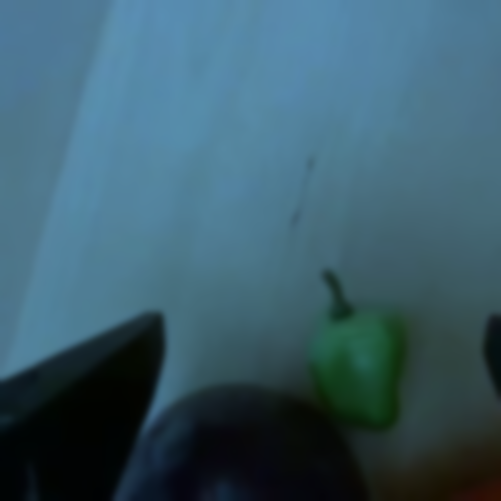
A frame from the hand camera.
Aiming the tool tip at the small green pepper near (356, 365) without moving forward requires 0.8 cm right and 1.1 cm down.
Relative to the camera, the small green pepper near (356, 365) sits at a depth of 11.6 cm.
